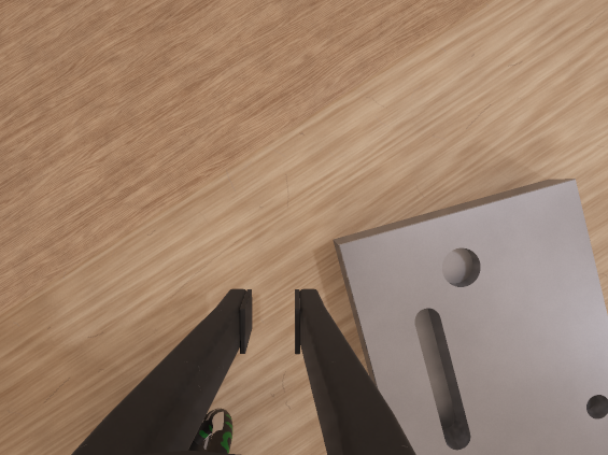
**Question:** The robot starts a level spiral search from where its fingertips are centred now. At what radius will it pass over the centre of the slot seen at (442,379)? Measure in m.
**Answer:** 0.11 m

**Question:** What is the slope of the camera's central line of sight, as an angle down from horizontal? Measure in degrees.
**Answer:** 82°

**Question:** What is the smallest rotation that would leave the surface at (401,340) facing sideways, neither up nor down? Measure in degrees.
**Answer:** 90°

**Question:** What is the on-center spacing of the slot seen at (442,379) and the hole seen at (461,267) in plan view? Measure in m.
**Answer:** 0.07 m

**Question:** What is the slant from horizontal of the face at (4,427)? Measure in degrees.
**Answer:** 0°

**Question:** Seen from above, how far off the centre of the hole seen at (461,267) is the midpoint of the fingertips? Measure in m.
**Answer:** 0.11 m

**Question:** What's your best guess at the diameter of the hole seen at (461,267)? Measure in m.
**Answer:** 0.02 m

